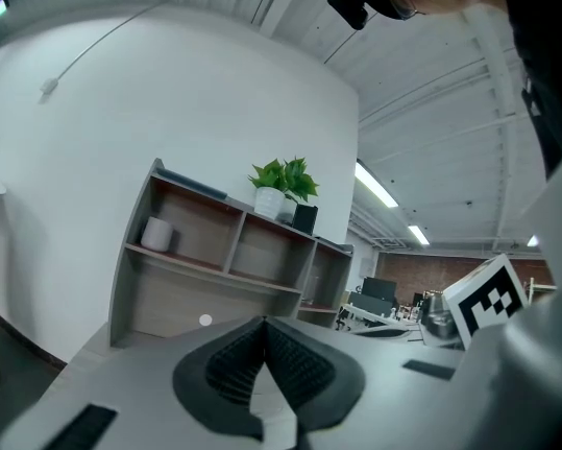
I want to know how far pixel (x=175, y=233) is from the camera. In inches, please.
19.5 inches
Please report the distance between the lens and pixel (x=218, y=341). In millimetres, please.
62 millimetres
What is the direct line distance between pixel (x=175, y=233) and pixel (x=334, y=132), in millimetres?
1087 millimetres
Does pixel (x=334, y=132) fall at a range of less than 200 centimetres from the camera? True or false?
true
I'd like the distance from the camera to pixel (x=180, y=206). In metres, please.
0.512 metres
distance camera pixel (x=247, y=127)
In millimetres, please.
671 millimetres
